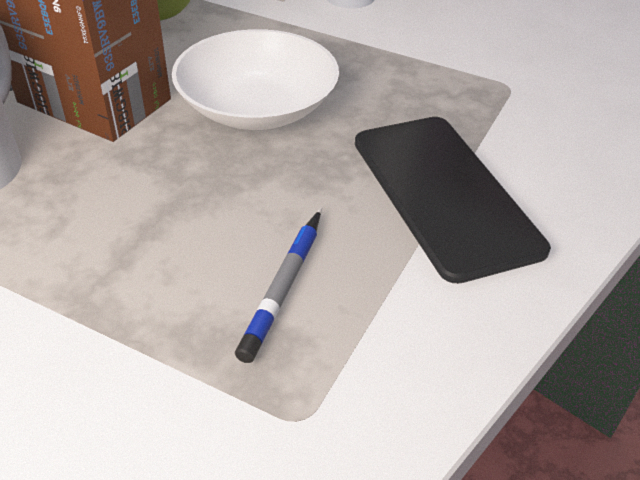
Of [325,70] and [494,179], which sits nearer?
[494,179]

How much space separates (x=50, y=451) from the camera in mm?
344

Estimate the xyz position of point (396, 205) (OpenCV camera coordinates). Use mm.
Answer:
(49, -22, 468)

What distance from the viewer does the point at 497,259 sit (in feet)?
1.41

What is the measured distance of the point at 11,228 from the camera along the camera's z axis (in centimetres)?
45.2

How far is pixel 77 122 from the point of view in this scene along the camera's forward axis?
1.722 feet

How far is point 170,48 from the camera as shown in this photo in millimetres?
614

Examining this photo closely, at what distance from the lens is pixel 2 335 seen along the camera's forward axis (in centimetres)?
39.3

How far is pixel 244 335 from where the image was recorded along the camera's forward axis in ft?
1.26

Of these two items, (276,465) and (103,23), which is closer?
(276,465)

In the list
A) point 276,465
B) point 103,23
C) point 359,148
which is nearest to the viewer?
point 276,465

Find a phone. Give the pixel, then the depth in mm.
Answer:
[450,200], 468 mm

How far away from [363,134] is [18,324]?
0.850ft

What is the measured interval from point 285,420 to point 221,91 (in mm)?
293

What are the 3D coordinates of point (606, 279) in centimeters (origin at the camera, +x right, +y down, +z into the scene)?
(17.0, 2.3, 43.3)

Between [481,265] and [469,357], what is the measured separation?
0.06 m

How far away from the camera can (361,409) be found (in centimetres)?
36.4

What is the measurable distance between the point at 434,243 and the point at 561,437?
1136 mm
